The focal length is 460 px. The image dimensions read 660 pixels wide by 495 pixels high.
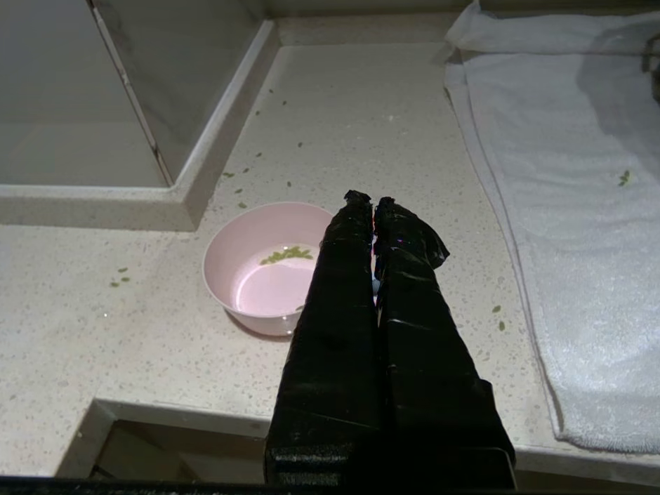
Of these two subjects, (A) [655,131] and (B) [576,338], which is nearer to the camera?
(B) [576,338]

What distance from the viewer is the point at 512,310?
345 millimetres

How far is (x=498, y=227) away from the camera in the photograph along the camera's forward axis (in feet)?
1.318

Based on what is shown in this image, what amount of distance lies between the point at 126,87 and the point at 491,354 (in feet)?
1.040

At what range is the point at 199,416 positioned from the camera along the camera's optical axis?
0.303 metres

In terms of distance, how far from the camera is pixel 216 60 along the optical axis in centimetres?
48.1

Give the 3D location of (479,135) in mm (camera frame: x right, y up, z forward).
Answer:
(156, 117, 487)

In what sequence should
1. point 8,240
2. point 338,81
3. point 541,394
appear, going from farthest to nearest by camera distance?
point 338,81, point 8,240, point 541,394

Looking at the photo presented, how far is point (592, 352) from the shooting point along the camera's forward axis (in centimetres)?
31.4

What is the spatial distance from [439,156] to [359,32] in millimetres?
284

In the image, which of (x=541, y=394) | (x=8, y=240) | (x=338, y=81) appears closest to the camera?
(x=541, y=394)

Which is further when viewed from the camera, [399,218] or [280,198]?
[280,198]

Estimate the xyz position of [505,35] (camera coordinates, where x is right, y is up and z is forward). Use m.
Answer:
(0.219, 0.265, 0.583)

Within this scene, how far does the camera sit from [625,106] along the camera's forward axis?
491mm

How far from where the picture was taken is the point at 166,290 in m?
0.364

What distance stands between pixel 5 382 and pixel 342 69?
495 mm

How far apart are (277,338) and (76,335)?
5.92 inches

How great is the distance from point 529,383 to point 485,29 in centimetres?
46.4

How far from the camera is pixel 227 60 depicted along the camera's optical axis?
0.507 metres

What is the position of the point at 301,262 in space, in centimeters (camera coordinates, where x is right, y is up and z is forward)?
(-2.3, -1.3, 37.5)

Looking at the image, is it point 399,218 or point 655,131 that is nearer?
point 399,218

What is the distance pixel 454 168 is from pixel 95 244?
1.111 ft

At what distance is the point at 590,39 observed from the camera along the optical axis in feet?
1.855
